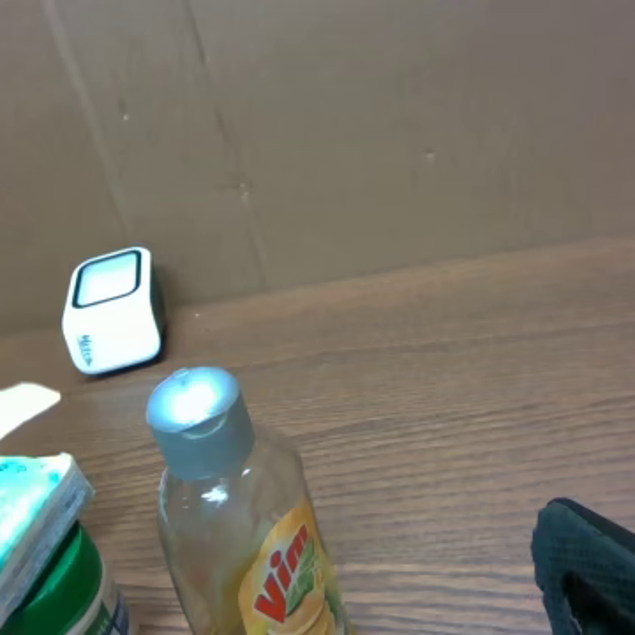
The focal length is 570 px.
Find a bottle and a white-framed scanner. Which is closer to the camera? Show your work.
Bottle: at (240, 537), depth ≈ 18.6 cm
White-framed scanner: at (115, 302), depth ≈ 55.6 cm
Comparison: 18.6 < 55.6
Closer: bottle
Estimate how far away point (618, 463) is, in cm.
31.5
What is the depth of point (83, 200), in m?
0.651
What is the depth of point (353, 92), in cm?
54.1
